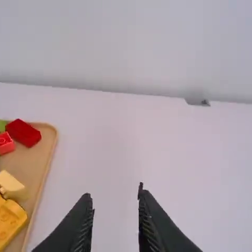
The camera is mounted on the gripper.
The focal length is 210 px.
Prompt: depth of the red block @ <23, 133>
(in inches)
Response: around 14.6 inches

Prompt: In this image, which is closer: the small yellow block @ <13, 187> or the spot at pixel <1, 92>?
Response: the small yellow block @ <13, 187>

Prompt: Depth to the spot at pixel <203, 19>, please. (in inches)
Response: around 19.1 inches

Prompt: How far away from the viewer does the spot at pixel <115, 94> sit (inches)?
Response: around 21.9 inches

